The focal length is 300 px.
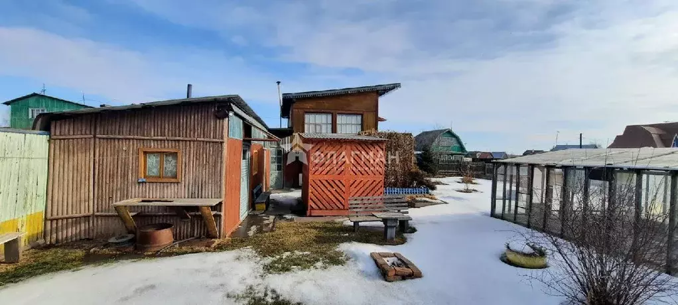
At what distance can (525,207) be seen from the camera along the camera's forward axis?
9.52 metres

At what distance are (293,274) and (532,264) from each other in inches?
183

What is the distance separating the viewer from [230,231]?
837cm

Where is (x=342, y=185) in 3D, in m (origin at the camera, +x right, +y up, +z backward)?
(0.13, -1.21, -10.98)

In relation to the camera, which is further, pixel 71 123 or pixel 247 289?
pixel 71 123

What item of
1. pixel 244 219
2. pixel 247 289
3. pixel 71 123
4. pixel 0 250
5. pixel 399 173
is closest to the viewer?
pixel 247 289

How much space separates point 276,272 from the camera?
18.5 ft

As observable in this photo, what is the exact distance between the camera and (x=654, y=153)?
7359mm

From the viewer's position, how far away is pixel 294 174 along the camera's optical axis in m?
18.6

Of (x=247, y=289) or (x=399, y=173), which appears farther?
(x=399, y=173)

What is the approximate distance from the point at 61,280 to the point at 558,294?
27.5 feet

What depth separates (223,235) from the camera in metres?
7.73

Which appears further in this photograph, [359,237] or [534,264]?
[359,237]

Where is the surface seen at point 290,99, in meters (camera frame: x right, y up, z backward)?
(-2.76, 3.03, -17.09)

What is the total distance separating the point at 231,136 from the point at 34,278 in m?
4.75

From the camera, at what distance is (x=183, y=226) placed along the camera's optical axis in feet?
24.9

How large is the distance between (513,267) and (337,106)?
1278cm

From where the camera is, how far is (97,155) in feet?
24.0

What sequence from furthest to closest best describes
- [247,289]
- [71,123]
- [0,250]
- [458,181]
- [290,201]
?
[458,181], [290,201], [71,123], [0,250], [247,289]

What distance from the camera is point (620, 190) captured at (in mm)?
5441

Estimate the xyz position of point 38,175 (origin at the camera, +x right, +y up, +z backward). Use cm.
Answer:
(-690, -53, -684)

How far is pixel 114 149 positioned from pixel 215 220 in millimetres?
3014

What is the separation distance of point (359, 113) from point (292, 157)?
4888 millimetres
